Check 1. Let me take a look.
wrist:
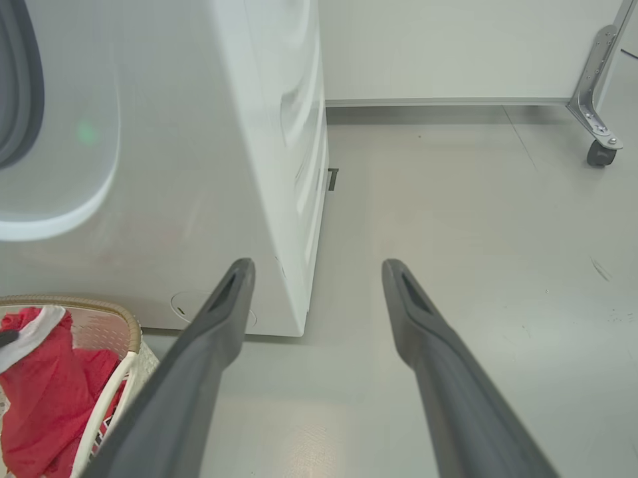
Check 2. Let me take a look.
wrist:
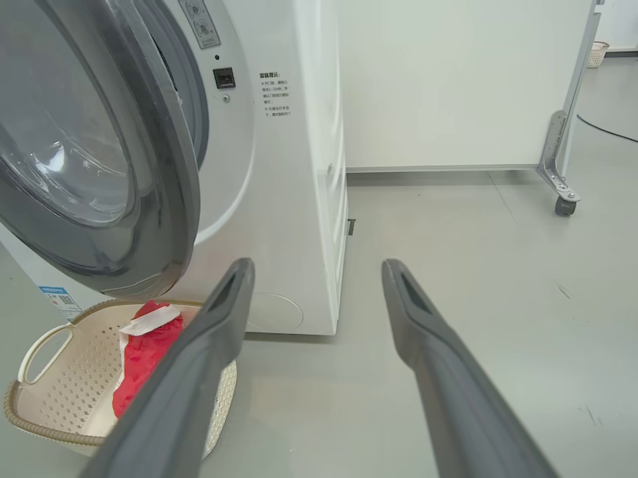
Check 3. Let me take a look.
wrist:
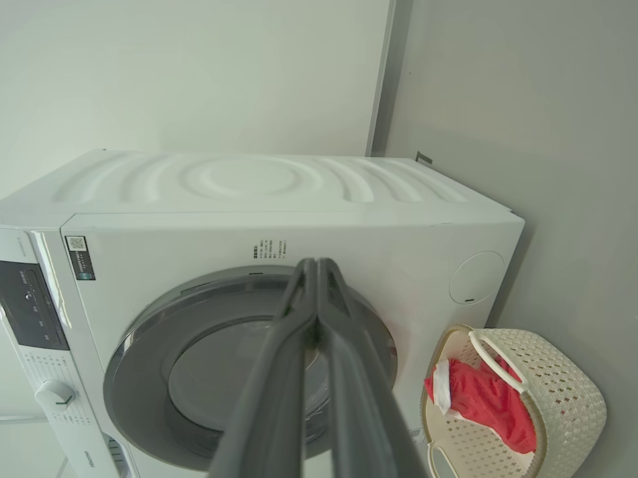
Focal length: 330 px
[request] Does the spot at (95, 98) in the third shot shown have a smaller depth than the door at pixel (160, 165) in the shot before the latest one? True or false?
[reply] False.
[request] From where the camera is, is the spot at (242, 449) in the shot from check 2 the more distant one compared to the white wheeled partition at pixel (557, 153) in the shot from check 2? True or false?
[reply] False.
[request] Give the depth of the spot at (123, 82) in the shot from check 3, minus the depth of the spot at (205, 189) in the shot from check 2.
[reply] 396 mm.
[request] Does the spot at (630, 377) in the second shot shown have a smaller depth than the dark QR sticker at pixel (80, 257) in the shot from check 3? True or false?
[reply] False.
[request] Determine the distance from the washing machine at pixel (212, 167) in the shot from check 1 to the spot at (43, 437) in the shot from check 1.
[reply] 340 mm.
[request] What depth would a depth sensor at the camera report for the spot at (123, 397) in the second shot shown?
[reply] 445 mm.
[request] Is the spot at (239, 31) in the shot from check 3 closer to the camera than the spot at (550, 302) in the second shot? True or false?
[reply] False.
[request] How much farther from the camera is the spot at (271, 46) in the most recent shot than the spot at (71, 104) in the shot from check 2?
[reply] 448 mm.
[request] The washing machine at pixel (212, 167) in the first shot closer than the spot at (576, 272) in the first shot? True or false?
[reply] True.
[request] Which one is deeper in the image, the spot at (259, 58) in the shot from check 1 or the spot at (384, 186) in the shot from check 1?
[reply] The spot at (384, 186) in the shot from check 1.
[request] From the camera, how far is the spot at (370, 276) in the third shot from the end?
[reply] 549 mm.
